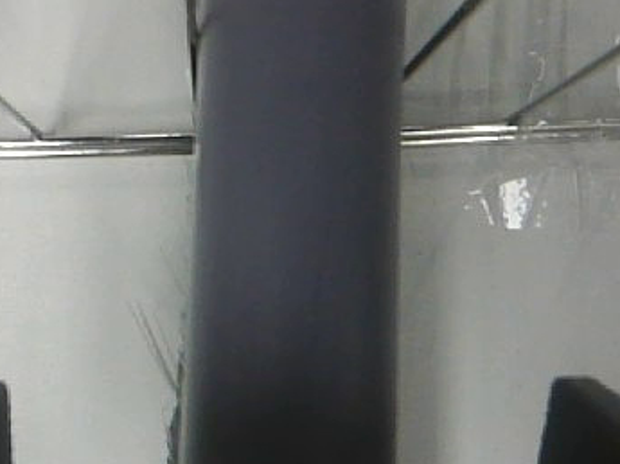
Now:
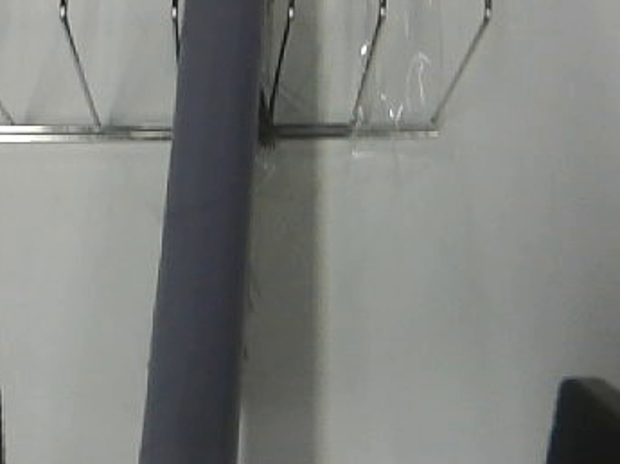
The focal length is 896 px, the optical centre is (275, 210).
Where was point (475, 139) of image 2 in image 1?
out of view
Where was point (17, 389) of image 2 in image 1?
out of view
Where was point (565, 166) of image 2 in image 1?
out of view
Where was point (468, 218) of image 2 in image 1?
out of view
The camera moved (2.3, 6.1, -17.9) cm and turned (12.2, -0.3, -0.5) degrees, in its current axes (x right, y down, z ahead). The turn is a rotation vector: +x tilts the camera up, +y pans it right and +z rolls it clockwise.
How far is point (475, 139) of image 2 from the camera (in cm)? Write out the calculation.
Same point in image 1: out of view, so can't triangulate
Depth by eye ≈ 39.3 cm
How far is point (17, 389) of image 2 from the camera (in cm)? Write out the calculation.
Same point in image 1: out of view, so can't triangulate
Depth by eye ≈ 36.0 cm
